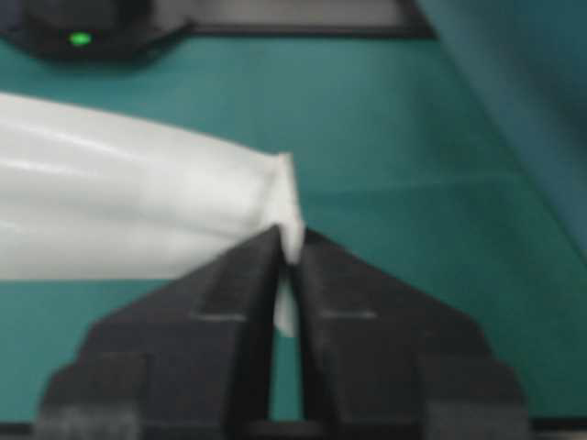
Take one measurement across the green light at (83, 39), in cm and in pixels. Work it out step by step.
Physical size ≈ 2.0 cm
Edge pixels: (68, 39), (92, 39)
Size in the image = 92 − 68 = 24 px
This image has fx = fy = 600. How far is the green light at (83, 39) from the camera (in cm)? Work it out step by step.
Distance from the camera = focal length × physical size ÷ size in the image = 600 × 2.0 ÷ 24 = 50.0 cm
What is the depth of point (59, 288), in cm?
35.7
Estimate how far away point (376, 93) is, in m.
0.548
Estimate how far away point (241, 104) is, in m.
0.511
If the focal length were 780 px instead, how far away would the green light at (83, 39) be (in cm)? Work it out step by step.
Distance from the camera = focal length × physical size ÷ size in the image = 780 × 2.0 ÷ 24 = 65.0 cm
